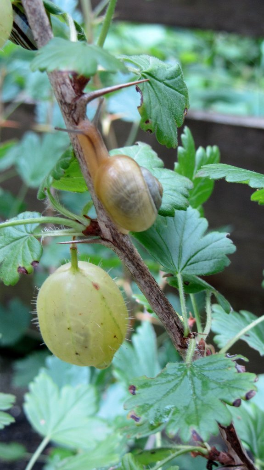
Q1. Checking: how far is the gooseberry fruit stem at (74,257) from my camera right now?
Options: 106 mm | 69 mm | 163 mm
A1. 163 mm

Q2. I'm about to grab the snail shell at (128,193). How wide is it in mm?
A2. 16 mm

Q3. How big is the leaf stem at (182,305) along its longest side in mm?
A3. 16 mm

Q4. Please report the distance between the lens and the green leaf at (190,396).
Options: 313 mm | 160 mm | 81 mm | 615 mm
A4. 160 mm

